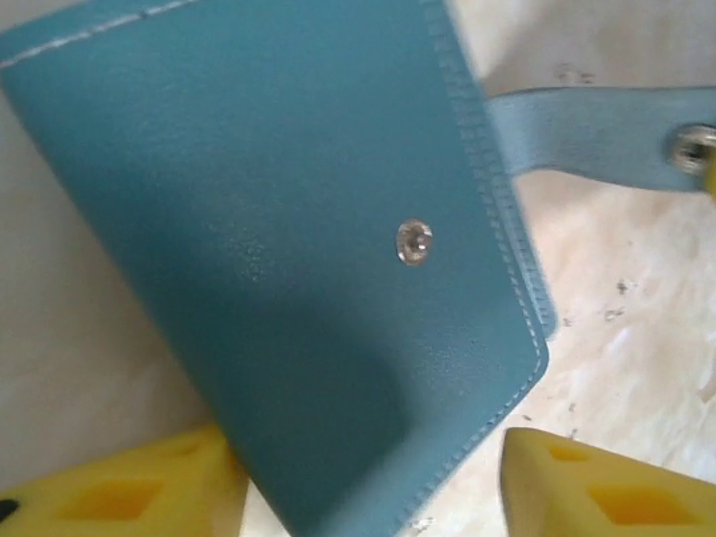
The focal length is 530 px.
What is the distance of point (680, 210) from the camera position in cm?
18.3

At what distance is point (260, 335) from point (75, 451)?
0.035 metres

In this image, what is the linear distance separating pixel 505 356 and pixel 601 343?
0.071 metres

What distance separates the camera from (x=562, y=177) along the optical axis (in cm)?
14.4

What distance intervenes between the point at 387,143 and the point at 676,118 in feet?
0.191

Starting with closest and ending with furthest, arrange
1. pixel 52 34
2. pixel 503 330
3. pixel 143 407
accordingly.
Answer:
pixel 52 34, pixel 143 407, pixel 503 330

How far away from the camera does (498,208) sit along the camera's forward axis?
4.50 inches

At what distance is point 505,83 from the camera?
12.6 centimetres

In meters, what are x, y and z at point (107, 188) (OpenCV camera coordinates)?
(-0.035, -0.011, 0.073)

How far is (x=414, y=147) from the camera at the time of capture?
10.0 centimetres

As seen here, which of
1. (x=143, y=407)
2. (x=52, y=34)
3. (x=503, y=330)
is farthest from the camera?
(x=503, y=330)

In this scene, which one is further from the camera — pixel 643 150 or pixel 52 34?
pixel 643 150

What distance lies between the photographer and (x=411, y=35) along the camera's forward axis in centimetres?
9.7

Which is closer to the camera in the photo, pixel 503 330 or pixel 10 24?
pixel 10 24

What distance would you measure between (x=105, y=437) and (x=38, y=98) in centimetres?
5.4

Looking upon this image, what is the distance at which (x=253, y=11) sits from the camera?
80 millimetres

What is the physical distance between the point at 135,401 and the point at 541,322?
0.088 metres

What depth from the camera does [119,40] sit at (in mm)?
71

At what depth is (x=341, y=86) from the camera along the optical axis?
9.0 cm

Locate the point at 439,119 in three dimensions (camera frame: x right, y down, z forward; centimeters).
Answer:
(1.6, -2.9, 10.3)

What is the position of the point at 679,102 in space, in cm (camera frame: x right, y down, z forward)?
(6.3, -3.3, 10.1)

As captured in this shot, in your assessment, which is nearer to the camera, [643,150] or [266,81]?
[266,81]
